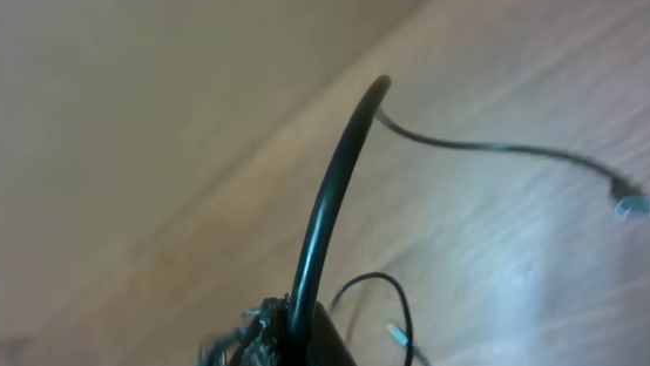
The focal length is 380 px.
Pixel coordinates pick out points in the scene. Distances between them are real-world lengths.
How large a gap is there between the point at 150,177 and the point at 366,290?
0.348 m

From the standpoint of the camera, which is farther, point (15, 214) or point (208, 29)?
point (15, 214)

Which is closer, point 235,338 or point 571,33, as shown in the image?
point 571,33

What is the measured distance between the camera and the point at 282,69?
0.484 meters

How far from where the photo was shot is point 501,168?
41.5cm

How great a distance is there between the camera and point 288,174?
57.2cm

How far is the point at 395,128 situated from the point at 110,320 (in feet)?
2.231

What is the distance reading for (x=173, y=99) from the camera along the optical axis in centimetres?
45.4

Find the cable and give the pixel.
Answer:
[333, 182]

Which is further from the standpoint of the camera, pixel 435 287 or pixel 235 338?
pixel 235 338

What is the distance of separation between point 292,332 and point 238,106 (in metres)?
0.466

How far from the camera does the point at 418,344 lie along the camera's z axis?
426mm

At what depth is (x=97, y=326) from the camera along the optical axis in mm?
765

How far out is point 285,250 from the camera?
0.546 meters

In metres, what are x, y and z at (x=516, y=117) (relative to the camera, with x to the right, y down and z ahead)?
(0.204, -0.070, 0.418)

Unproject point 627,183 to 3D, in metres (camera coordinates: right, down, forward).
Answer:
(0.272, 0.000, 0.358)

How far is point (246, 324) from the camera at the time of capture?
0.557 m

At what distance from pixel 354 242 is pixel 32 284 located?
23.66 inches
